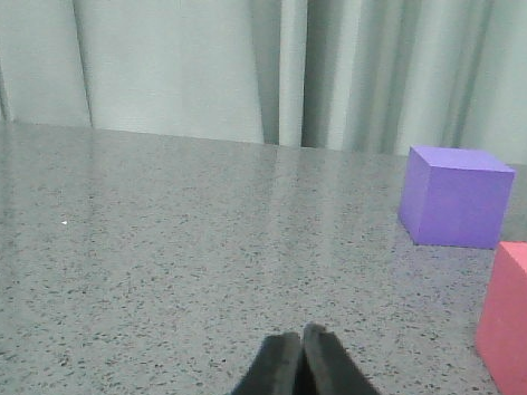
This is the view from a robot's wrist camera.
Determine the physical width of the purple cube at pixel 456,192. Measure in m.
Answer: 0.08
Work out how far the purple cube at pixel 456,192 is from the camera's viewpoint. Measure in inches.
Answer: 15
